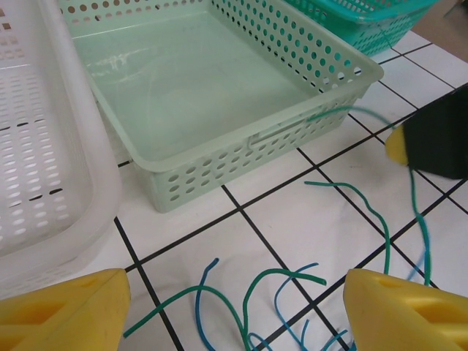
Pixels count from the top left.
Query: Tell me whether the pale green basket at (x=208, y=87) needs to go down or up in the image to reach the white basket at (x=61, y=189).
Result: down
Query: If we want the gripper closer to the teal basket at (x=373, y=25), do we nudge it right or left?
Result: right
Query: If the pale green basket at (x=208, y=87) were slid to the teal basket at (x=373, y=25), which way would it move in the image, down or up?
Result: up
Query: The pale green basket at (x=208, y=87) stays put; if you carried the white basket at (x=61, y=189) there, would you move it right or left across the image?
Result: right
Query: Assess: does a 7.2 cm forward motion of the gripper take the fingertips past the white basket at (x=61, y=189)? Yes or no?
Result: No.
